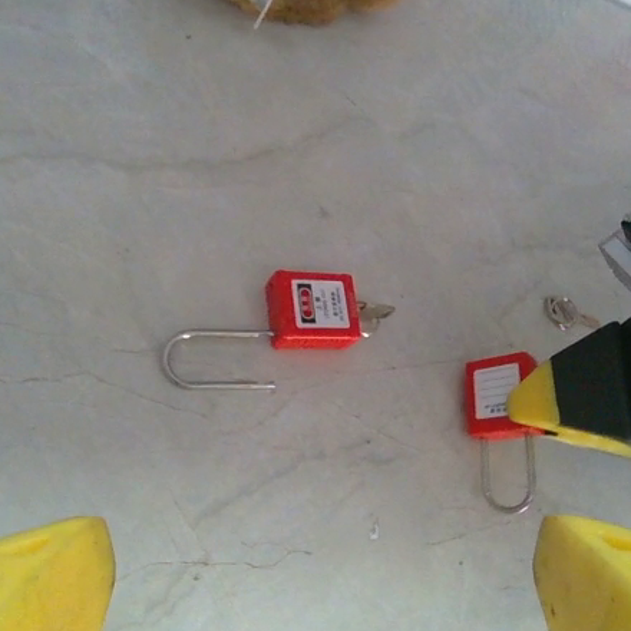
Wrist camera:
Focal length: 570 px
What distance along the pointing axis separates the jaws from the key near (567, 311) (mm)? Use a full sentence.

Measured along the approach axis, the fingertips are short of the key near (567, 311) by 304 mm.

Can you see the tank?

nope

